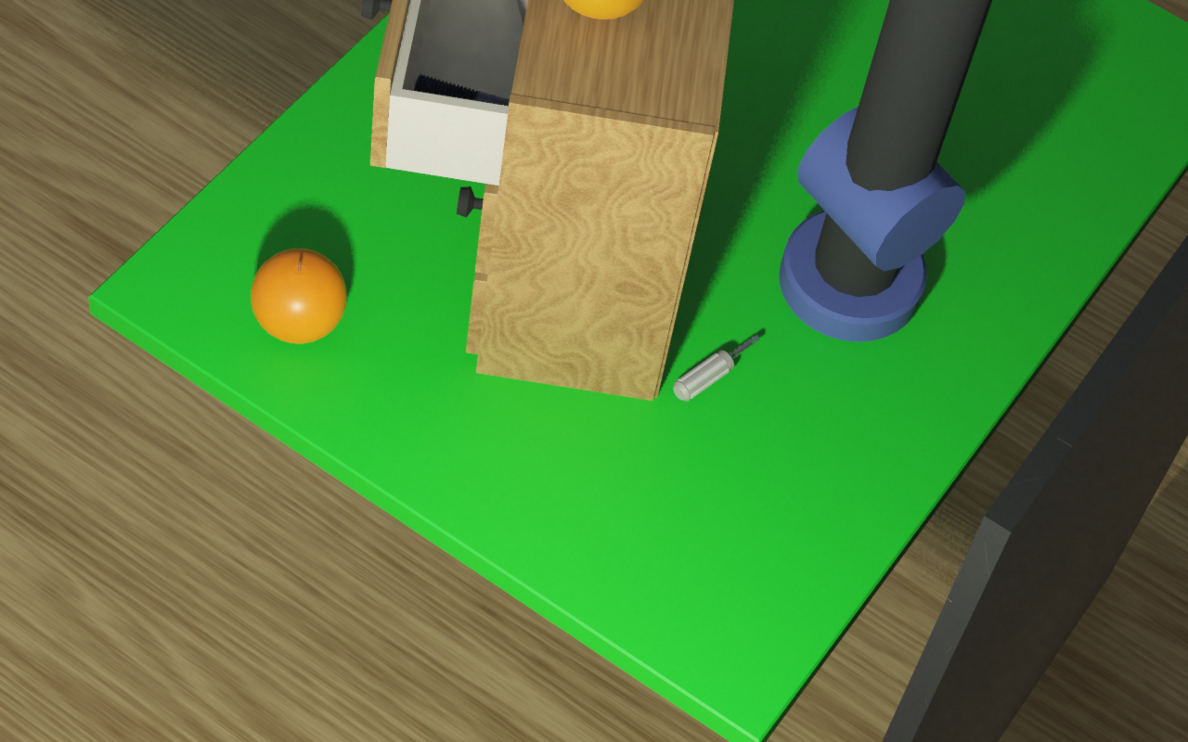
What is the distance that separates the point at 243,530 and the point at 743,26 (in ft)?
3.44

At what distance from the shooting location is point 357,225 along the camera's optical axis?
2301 mm

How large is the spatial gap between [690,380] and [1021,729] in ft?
3.62

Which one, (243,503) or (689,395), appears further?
(243,503)

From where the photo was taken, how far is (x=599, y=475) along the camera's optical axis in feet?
7.15

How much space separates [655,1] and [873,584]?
52.7 cm

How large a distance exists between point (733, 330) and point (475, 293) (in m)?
0.26

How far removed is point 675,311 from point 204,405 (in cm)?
128.3

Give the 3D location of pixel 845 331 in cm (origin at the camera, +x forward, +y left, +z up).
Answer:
(227.1, -22.3, 3.5)

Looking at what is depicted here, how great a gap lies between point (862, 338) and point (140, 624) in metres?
1.18

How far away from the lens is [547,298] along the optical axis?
2123mm

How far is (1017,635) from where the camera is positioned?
2296mm

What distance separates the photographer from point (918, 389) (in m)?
2.27

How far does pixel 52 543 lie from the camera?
3135mm

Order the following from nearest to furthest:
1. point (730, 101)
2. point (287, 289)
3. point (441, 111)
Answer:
point (441, 111), point (287, 289), point (730, 101)

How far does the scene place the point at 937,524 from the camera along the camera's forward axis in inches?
129.45

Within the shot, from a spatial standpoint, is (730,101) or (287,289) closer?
(287,289)

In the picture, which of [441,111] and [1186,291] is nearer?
[1186,291]

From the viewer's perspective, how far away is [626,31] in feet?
6.49

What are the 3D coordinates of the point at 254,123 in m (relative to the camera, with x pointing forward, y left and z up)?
(3.537, 0.470, 0.343)

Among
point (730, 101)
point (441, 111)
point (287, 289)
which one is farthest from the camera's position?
point (730, 101)

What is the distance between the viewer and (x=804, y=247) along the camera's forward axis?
7.535ft

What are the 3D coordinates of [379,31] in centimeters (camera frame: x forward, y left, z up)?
(243.2, 20.5, 32.3)
